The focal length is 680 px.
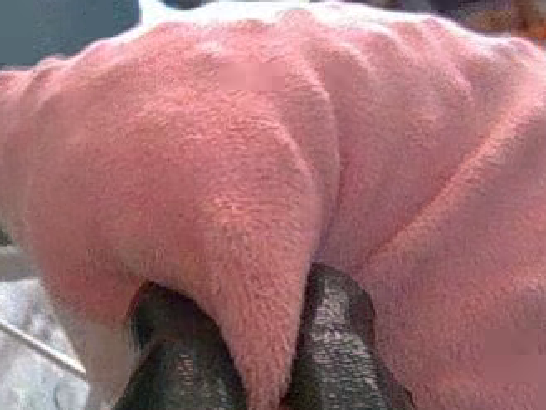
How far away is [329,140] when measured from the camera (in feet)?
0.349

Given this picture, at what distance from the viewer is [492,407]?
0.098 metres

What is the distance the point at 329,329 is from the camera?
7.2 centimetres

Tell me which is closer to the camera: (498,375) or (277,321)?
(277,321)

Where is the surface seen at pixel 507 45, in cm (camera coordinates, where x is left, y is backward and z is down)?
(-4.9, -15.1, -3.3)

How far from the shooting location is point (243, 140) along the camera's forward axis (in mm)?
92

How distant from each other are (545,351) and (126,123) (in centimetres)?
7.3

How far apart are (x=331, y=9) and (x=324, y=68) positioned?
2.3 centimetres

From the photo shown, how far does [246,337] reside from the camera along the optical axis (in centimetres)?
7.1

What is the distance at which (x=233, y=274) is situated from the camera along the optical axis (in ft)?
0.249

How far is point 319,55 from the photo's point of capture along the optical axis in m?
0.118

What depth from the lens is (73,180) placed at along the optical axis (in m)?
0.101

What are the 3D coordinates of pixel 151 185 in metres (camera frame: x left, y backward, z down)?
(0.016, -0.090, -0.003)

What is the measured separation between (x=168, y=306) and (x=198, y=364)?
0.53 inches

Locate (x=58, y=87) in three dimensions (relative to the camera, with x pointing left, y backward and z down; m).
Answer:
(0.039, -0.121, -0.021)

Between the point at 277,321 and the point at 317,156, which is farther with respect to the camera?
the point at 317,156

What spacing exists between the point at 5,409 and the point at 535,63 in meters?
1.013

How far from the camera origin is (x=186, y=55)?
0.110m

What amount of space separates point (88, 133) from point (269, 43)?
1.35 inches

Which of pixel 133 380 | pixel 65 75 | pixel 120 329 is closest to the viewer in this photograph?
pixel 133 380

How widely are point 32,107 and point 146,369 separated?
7.7cm

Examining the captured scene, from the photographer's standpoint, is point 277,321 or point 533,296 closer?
point 277,321

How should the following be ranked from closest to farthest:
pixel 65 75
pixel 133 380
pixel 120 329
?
pixel 133 380, pixel 120 329, pixel 65 75
